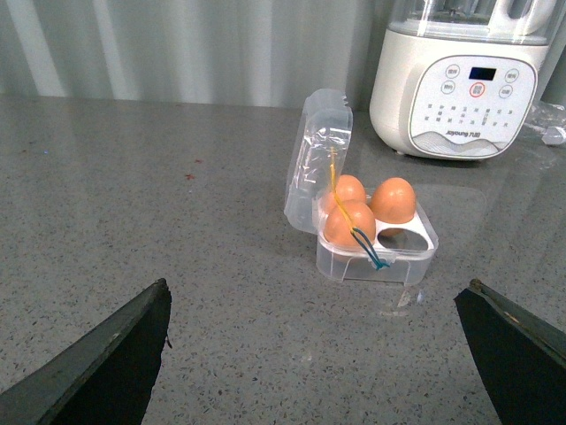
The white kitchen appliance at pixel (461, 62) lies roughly 439mm from the fingertips.
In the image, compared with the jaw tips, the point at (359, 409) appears lower.
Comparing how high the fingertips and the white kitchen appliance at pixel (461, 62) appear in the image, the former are lower.
